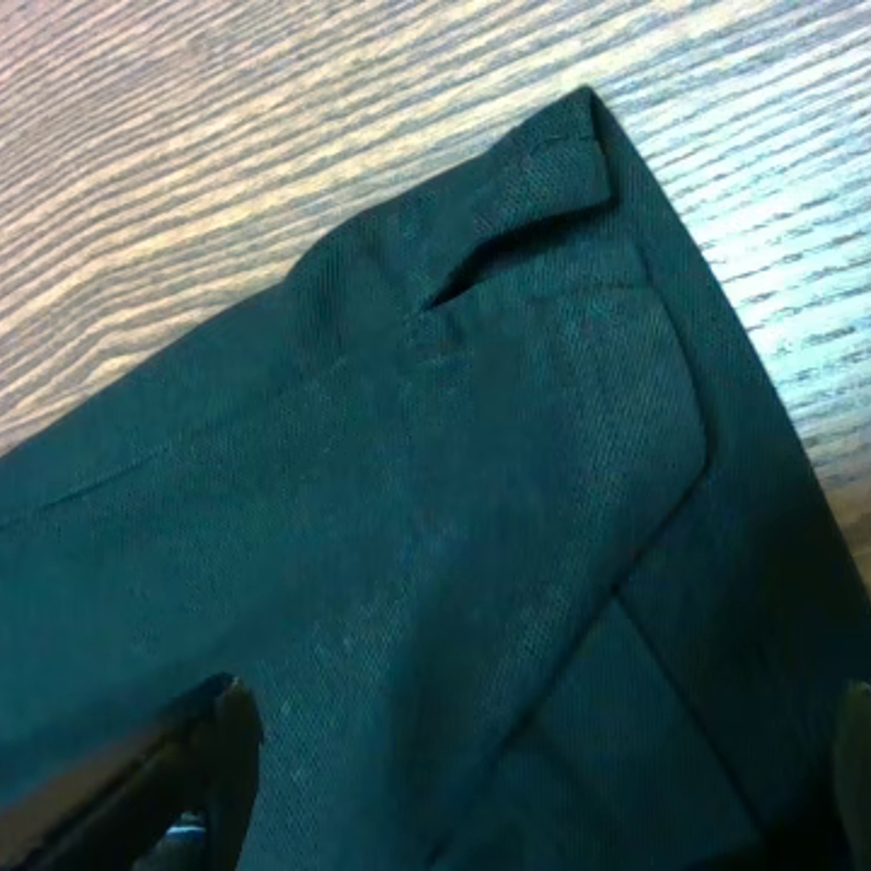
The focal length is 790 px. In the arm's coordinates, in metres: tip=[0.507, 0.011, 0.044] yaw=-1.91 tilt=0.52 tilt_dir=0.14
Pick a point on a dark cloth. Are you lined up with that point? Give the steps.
Dark cloth: pixel (436, 504)
Spot straight below the gripper: (613, 635)
Error right in the image ≈ -0.033 m
Error up in the image ≈ 0.022 m
Image right, in the arm's axes = (cos(yaw), sin(yaw)) = (cos(-1.91), sin(-1.91)) = (-0.333, -0.943)
Image up, in the arm's axes = (-sin(yaw), cos(yaw)) = (0.943, -0.333)
Move = error right × image right + error up × image up = -0.033 × (-0.333, -0.943) + 0.022 × (0.943, -0.333) = (0.032, 0.024) m
New position = tip + move = (0.507, 0.011) + (0.032, 0.024) = (0.539, 0.035) m
Distance to move = √(0.032² + 0.024²) = 0.040 m
Lined up (within 0.02 m)? 0.040 ≥ 0.02, so no
